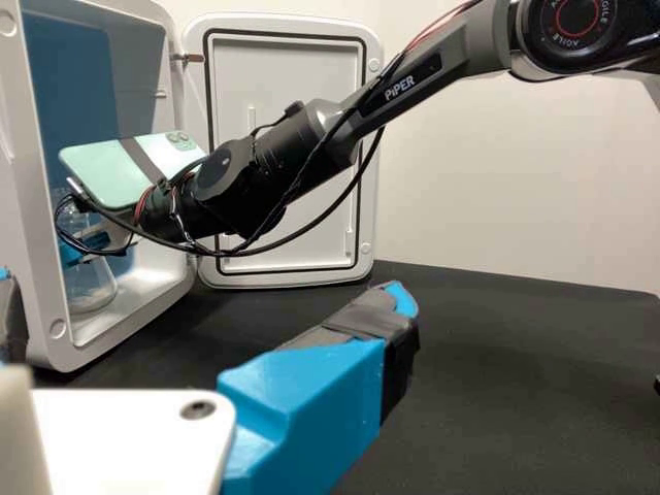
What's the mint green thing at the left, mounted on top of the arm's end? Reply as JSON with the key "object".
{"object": "smartphone"}

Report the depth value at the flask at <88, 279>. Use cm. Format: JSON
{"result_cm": 58}

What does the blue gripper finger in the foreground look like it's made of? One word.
Plastic

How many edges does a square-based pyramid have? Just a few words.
Eight edges

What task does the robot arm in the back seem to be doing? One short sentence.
It seems to be putting a flask into the open white cabinet or taking it out.

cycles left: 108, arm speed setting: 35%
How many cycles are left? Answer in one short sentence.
There are 108 cycles left.

